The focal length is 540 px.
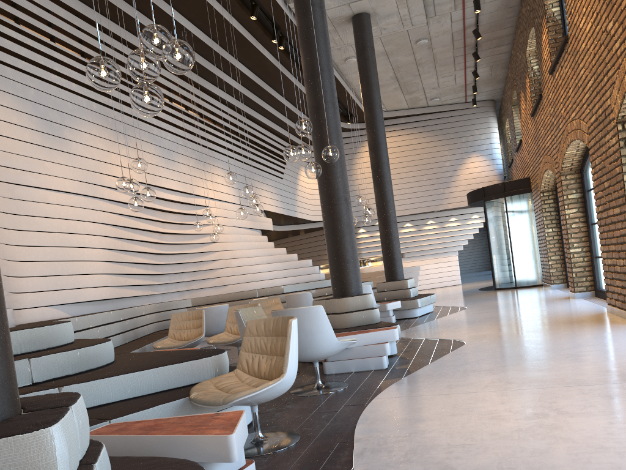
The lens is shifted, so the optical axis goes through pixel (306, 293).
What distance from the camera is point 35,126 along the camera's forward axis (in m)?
6.62

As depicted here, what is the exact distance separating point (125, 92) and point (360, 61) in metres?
4.66

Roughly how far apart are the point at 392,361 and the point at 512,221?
9.64 meters

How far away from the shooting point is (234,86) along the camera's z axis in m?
11.9

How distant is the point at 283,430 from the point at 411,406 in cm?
92

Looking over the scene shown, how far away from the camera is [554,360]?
4647 millimetres

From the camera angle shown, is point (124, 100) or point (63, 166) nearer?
point (63, 166)

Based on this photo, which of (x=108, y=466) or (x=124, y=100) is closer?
(x=108, y=466)

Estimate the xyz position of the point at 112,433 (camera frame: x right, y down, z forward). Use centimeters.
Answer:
(-95, 69, 265)

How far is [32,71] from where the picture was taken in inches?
264

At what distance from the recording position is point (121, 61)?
8719 mm

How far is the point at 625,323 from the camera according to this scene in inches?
241

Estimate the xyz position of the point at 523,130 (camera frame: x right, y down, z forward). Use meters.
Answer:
(5.51, -4.14, 13.68)

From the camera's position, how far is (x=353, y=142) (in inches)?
729

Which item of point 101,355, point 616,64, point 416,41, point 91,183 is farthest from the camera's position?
point 416,41

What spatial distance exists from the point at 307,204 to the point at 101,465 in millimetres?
16543

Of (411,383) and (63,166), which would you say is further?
(63,166)

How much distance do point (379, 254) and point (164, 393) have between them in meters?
16.5

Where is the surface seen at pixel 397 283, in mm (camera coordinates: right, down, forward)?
(1766, -190, 10539)

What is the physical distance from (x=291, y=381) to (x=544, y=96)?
30.0 ft

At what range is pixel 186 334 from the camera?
7.46 meters

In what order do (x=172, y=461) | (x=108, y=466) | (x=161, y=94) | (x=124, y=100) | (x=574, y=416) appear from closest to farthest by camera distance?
1. (x=108, y=466)
2. (x=172, y=461)
3. (x=161, y=94)
4. (x=574, y=416)
5. (x=124, y=100)

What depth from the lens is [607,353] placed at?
465 centimetres
